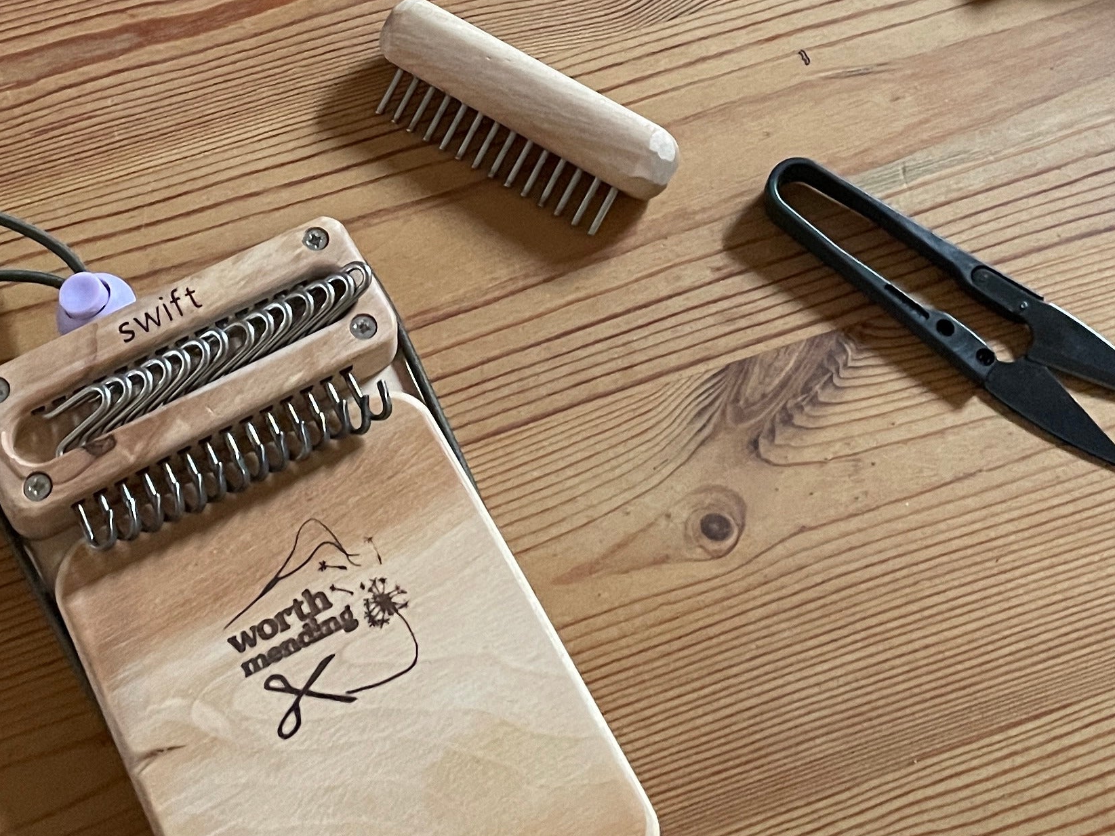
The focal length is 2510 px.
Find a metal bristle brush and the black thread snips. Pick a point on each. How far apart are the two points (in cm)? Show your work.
Metal bristle brush: at (518, 118), depth ≈ 60.9 cm
Black thread snips: at (957, 337), depth ≈ 59.4 cm
Gap in the image plane ≈ 11.6 cm
Depth gap = 60.9 - 59.4 = 1.5 cm
Straight-line distance = √(gap in the image plane² + depth gap²) = √(11.6² + 1.5²) = 11.7 cm
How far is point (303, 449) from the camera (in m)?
0.554
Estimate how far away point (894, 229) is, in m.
0.609
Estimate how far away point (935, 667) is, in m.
0.566
